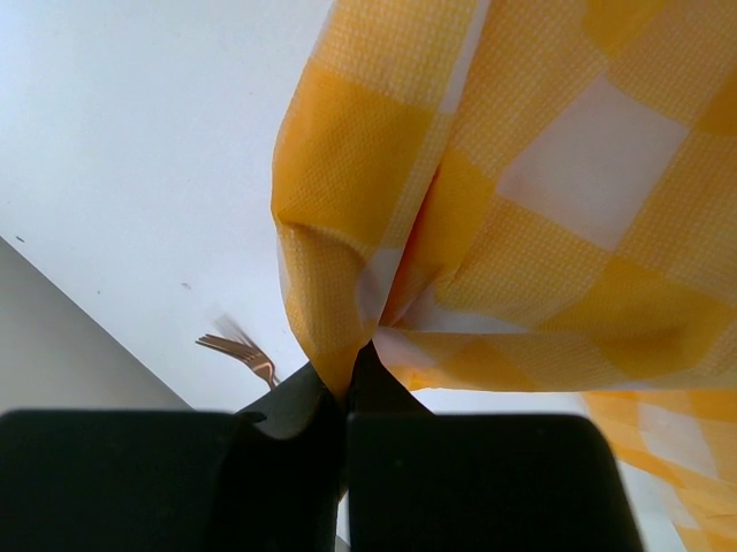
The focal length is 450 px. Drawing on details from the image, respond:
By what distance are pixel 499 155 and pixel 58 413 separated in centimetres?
13.1

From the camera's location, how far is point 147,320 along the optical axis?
1.255ft

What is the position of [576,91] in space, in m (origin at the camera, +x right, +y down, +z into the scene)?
(0.064, -0.058, 0.137)

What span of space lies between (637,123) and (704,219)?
0.038 m

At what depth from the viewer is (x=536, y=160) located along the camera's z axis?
0.144 meters

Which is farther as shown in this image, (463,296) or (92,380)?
(92,380)

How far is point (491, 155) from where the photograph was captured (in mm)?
137

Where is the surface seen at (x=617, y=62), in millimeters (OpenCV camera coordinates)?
(75, -66, 135)

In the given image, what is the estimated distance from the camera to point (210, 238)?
0.289 metres

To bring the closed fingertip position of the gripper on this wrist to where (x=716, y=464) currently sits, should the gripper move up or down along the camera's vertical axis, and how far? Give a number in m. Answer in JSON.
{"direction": "down", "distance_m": 0.067}

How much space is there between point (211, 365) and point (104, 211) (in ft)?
0.483

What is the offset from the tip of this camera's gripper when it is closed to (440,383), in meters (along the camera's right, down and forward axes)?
(0.033, 0.022, 0.021)

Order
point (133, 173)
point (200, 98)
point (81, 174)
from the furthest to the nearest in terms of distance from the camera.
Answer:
1. point (81, 174)
2. point (133, 173)
3. point (200, 98)

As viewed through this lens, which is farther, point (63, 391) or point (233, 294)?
point (63, 391)

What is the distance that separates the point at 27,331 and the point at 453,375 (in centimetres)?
45.5

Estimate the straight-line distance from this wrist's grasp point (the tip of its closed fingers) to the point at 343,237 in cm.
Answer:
3.9

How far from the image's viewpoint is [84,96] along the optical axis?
0.860 ft

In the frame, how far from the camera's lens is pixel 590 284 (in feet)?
0.492

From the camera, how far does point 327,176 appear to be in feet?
0.395

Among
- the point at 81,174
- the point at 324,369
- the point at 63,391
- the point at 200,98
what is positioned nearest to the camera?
the point at 324,369

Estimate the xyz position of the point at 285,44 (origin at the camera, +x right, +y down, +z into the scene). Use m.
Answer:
(-0.036, -0.103, 0.195)

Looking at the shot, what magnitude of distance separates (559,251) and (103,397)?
0.469 meters

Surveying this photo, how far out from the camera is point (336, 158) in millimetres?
120

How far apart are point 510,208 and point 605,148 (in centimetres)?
3.6

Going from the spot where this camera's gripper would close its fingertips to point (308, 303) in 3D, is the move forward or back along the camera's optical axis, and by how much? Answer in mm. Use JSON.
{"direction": "back", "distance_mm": 36}

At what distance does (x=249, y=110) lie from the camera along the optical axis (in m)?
0.222

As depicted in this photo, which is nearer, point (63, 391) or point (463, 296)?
point (463, 296)
